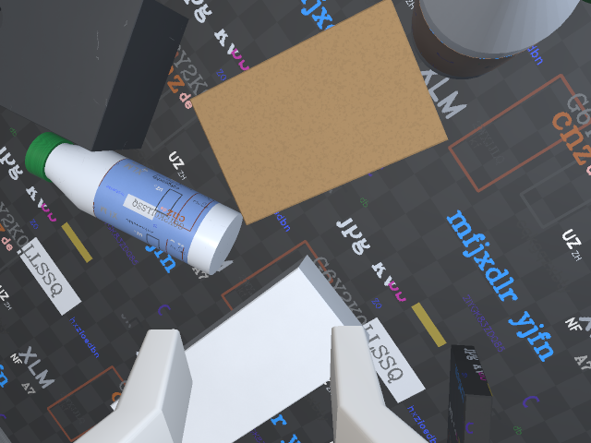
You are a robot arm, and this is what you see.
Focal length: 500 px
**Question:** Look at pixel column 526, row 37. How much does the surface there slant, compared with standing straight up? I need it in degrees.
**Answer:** 31°

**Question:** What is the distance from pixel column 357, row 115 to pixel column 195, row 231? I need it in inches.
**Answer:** 4in

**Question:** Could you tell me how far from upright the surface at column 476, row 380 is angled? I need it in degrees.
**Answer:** 0°

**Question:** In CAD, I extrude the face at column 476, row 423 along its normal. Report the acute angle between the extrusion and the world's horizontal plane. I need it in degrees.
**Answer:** 90°

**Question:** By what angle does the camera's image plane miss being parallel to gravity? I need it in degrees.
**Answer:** 75°

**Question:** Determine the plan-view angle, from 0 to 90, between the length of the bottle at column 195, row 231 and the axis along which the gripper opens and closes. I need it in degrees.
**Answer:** 26°

